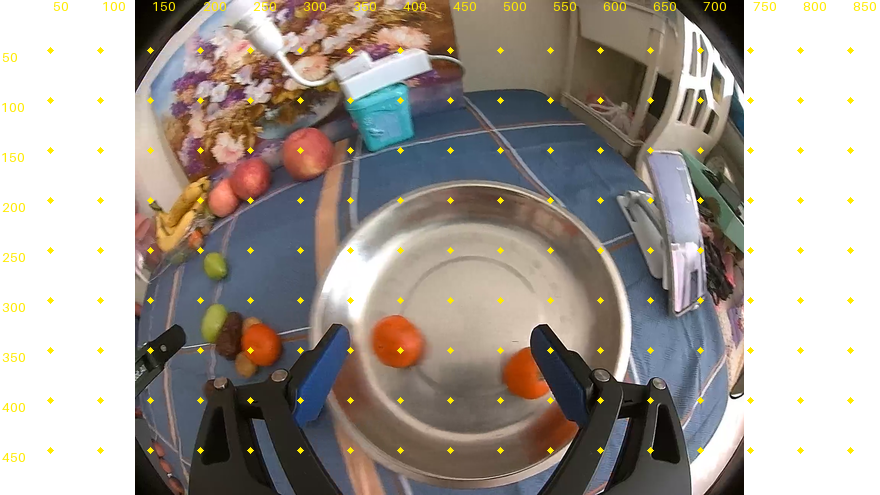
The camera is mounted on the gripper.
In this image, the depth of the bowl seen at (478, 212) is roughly 20.8cm.
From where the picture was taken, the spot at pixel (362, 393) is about 14.3cm away.
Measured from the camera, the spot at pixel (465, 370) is 15.7cm away.
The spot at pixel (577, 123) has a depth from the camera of 30.4cm.
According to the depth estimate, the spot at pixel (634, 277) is 16.9cm from the camera.
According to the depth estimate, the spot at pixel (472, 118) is 31.9cm from the camera.
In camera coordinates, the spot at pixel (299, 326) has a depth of 18.4cm.
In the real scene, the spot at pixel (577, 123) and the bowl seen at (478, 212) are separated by 30.4cm, point to point.
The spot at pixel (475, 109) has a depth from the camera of 33.7cm.
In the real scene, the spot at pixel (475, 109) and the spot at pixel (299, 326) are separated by 40.6cm, point to point.
